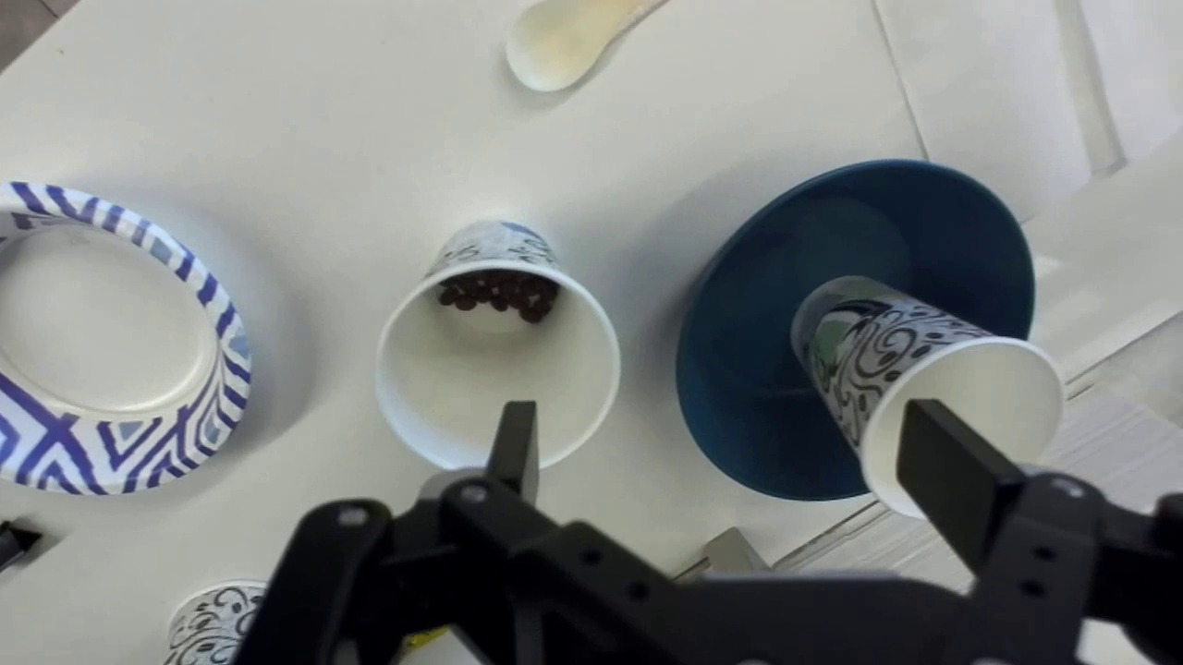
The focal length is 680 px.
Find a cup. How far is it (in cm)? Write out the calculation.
Pixel: (889, 352)
Edges: (837, 422), (996, 335)
Apparent size = √((996 − 837)² + (422 − 335)²) = 181 px
Real size ≈ 7.7 cm
Depth = focal length × real size / apparent size = 680 × 7.7 / 181 = 28.9 cm
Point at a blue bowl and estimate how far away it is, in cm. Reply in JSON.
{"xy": [893, 220], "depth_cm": 35.7}
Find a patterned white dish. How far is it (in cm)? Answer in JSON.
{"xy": [76, 451], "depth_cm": 33.1}
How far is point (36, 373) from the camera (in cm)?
33.2
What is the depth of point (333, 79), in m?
0.30
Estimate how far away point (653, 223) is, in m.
0.35
